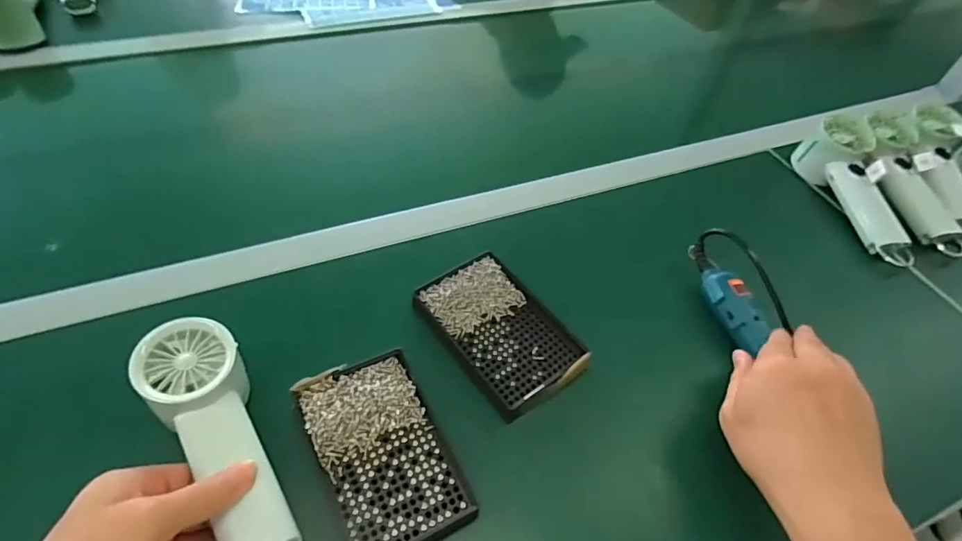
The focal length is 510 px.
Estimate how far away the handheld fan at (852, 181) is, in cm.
58.6
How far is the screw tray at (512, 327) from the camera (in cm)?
43.5
